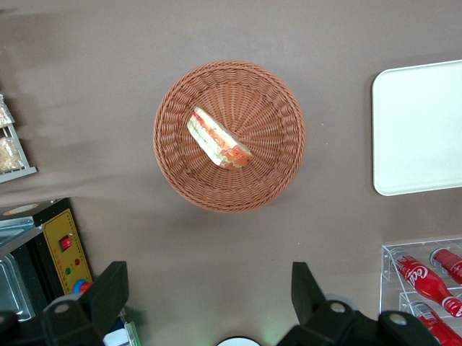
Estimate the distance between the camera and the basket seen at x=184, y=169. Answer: ~589 mm
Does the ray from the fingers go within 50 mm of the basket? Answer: No
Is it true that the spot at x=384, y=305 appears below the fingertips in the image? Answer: Yes
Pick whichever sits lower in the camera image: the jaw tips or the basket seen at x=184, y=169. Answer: The jaw tips
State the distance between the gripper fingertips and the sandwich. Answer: ~346 mm
